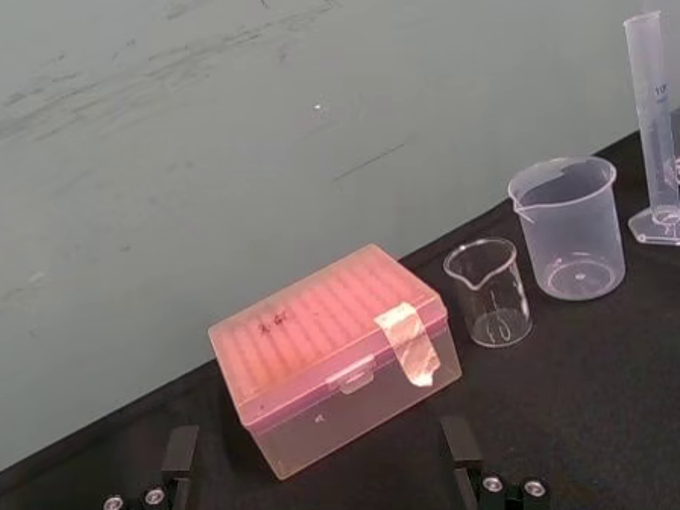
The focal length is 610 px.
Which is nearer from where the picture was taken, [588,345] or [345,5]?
[588,345]

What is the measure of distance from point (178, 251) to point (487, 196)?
391mm

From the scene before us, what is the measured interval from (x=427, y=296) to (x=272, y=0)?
413mm

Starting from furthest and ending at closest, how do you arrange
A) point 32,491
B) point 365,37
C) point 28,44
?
point 365,37
point 28,44
point 32,491

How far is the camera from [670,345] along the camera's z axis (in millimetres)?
297

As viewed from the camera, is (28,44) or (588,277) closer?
(588,277)

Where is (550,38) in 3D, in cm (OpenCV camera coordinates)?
(25.5, -26.3, 73.2)

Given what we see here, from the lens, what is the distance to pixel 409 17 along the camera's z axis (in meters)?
0.656

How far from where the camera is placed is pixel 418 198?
2.426 feet

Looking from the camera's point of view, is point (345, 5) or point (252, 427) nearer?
point (252, 427)

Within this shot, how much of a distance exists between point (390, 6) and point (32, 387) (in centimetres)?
58.2

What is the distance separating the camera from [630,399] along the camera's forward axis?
0.281 meters

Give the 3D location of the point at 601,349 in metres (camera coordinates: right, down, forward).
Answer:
(0.131, 0.047, 0.314)

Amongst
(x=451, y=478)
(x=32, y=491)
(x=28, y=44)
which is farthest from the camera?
(x=28, y=44)

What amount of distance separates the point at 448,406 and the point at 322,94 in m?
0.421

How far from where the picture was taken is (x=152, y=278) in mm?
663

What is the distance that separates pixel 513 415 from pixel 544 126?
0.556 metres

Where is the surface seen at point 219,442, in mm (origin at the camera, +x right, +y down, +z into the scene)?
(-77, 119, 386)

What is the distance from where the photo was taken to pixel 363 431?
1.111 feet

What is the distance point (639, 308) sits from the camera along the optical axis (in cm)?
32.5

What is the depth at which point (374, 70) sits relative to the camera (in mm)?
665

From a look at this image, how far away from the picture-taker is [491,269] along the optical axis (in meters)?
0.334

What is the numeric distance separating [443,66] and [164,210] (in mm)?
358
